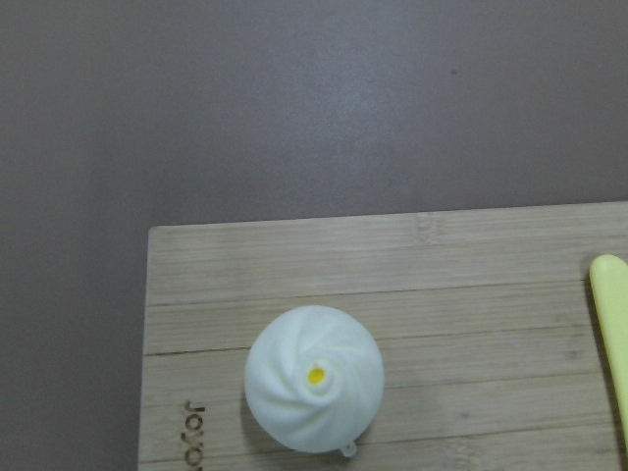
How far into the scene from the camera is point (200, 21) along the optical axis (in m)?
0.294

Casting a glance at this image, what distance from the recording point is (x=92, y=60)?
279 millimetres

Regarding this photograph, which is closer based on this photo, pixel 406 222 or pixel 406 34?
pixel 406 222

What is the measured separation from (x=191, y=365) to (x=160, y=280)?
0.147 feet

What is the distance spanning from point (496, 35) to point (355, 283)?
20.2 centimetres

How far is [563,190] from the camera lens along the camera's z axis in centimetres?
26.8

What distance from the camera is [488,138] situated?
277mm

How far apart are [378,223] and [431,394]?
0.289ft

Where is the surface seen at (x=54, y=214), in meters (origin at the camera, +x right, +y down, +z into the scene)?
(-0.141, -0.011, 0.246)

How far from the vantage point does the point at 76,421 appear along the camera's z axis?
213 mm

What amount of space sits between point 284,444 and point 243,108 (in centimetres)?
18.7

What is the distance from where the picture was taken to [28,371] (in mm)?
219

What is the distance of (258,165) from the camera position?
0.263 m

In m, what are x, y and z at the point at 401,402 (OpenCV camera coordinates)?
(0.040, 0.078, 0.211)

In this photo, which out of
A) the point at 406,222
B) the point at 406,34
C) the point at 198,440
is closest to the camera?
the point at 198,440

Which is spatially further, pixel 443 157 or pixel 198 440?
pixel 443 157

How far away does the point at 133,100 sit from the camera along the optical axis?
27.2 cm

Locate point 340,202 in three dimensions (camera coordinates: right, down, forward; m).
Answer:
(0.015, -0.018, 0.258)

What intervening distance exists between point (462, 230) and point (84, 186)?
0.208 metres

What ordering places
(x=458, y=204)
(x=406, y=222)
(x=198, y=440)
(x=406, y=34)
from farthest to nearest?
(x=406, y=34)
(x=458, y=204)
(x=406, y=222)
(x=198, y=440)

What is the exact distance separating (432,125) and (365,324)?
0.437 ft

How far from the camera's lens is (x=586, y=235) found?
0.243 meters

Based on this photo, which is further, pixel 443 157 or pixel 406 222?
pixel 443 157
